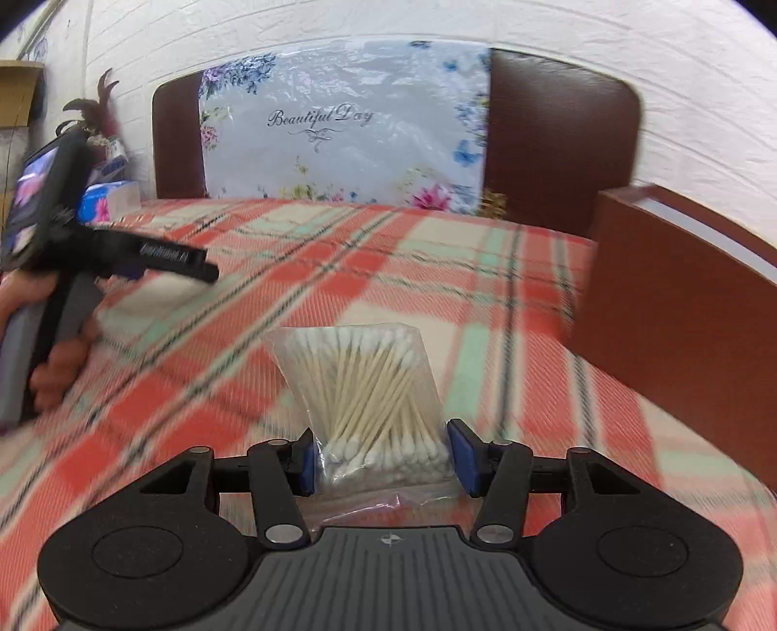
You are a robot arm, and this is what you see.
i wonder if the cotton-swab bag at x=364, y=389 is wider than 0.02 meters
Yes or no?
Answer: yes
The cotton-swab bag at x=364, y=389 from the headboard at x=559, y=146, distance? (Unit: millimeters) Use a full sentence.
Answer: The segment joining the cotton-swab bag at x=364, y=389 and the headboard at x=559, y=146 has a length of 417 millimeters.
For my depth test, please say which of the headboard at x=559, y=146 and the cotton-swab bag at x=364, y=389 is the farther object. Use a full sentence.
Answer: Comparing the cotton-swab bag at x=364, y=389 and the headboard at x=559, y=146, the more distant object is the headboard.
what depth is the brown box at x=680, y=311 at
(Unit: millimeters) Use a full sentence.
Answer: The estimated depth of the brown box at x=680, y=311 from the camera is 143 millimeters.
